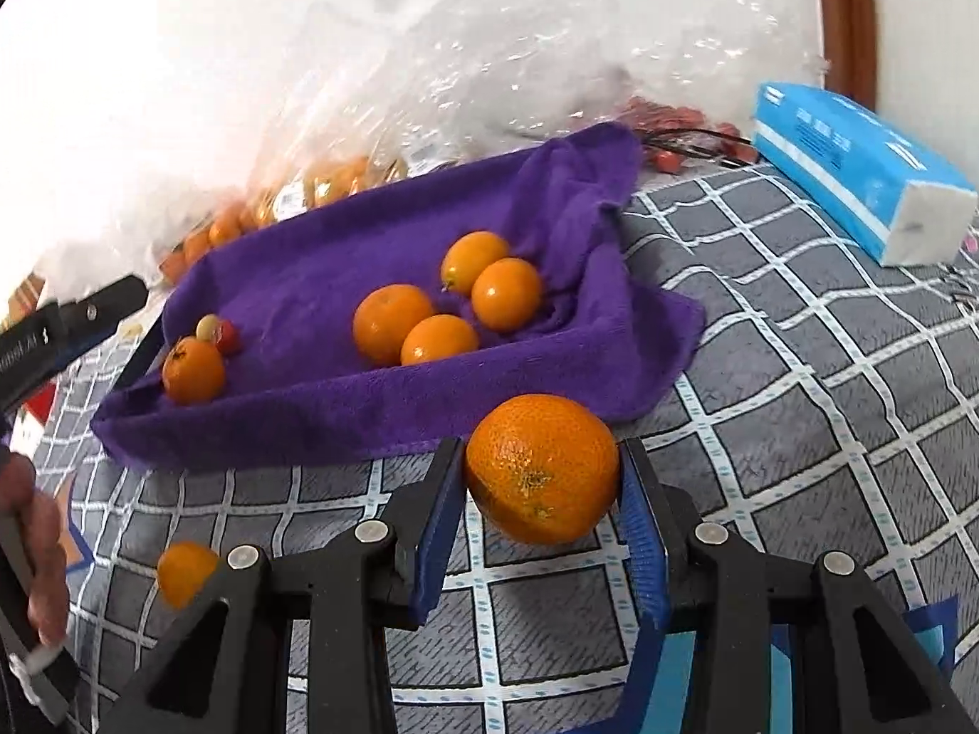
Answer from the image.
Give me the range from the camera to the blue tissue pack. Answer in m.
0.165

Looking at the large round orange near column 542, row 465, how wide is it (m)?
0.038

how far between the large round orange near column 542, row 465 and the blue tissue pack near column 883, row 186
Answer in m.
0.215

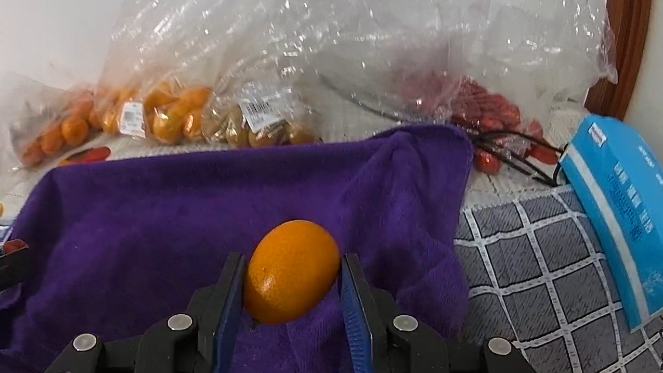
Give me the range from the camera to the purple towel near column 123, row 239. Answer in m.
0.228

Looking at the small orange near column 293, row 267, how wide is it (m)?
0.029

how far between the small orange near column 293, row 267 and the purple towel near column 123, row 239
Answer in m.
0.184

